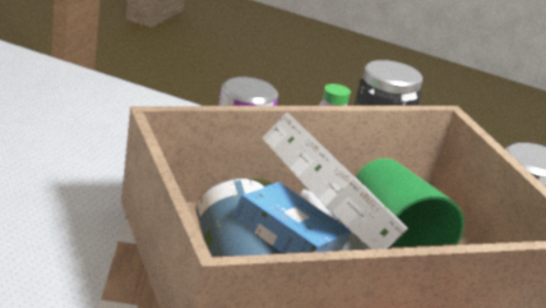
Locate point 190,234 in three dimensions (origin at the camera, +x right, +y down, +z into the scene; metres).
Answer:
(-0.071, 0.069, 0.829)

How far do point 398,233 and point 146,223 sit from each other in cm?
25.2

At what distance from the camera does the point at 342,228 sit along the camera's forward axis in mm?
936

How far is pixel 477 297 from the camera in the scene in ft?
2.987

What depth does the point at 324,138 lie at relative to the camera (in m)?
1.124

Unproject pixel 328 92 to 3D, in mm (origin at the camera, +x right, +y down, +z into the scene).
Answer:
(65, -72, 1144)

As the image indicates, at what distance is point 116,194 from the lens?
1102 mm

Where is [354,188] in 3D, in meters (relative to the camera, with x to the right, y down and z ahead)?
(0.074, 0.032, 0.893)

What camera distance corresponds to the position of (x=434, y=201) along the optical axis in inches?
40.39

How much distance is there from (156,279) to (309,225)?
160 mm

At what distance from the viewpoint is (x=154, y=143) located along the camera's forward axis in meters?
0.967

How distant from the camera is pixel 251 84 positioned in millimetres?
1132

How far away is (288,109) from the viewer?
109.3cm

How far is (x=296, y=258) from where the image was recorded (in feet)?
2.699
